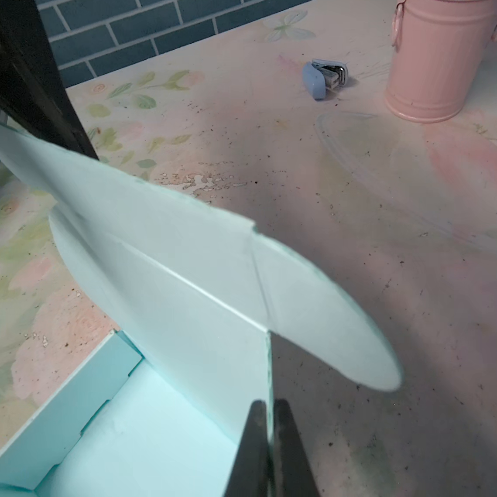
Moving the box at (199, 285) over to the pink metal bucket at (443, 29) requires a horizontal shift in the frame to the right.
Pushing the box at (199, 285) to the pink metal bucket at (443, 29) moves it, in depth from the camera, farther
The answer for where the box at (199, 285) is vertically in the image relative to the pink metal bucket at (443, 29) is down.
